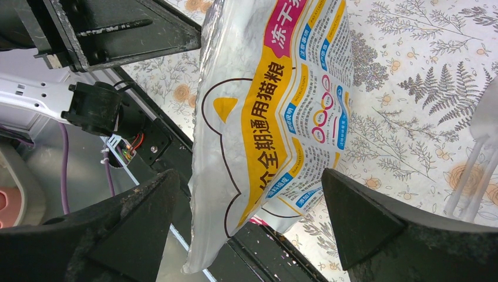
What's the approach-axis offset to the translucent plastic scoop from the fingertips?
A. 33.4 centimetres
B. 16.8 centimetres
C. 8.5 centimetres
B.
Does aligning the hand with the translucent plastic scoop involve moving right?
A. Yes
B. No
A.
